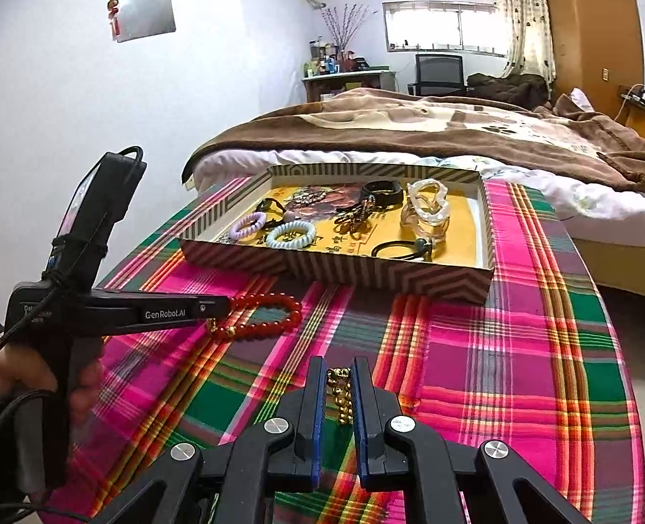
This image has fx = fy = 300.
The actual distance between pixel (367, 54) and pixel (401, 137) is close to 2.284 m.
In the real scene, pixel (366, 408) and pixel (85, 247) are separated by 0.153 m, point to point.
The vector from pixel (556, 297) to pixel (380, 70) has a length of 2.586 m.
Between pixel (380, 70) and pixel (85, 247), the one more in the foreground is pixel (85, 247).
